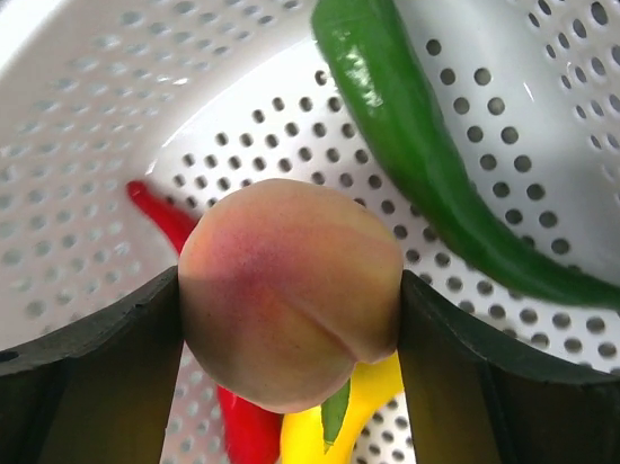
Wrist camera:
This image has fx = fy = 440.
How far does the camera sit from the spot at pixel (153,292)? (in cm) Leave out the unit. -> 11.7
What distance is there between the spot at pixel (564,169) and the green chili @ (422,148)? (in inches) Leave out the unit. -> 2.2
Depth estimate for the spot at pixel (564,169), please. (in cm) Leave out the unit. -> 16.0
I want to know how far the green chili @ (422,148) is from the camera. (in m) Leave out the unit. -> 0.147
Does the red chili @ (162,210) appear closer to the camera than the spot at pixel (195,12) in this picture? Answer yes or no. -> no
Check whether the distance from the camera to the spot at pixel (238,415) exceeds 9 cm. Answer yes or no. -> yes
